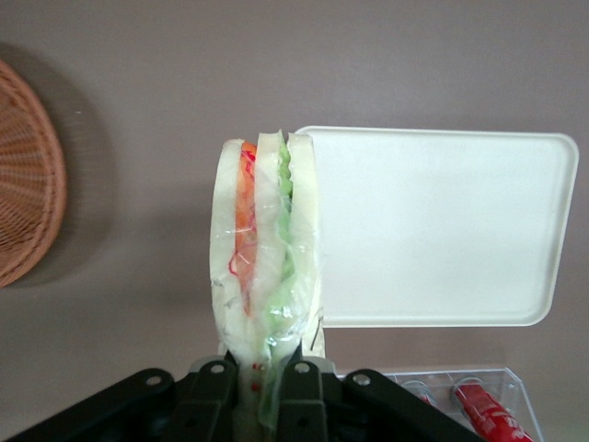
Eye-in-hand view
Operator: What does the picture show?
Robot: A black gripper holds a wrapped sandwich above a grey surface, with a white tray, a woven basket and red cans nearby.
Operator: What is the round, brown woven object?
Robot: A wicker basket
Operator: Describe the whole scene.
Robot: A plastic-wrapped sandwich with red and green filling is held upright in a black gripper over a plain grey surface. An empty white rectangular tray lies to the right, and part of a brown woven basket shows at the left edge. At the lower right, a clear container holds red cans.
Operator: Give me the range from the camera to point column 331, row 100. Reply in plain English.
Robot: Approximately 43.7 cm.
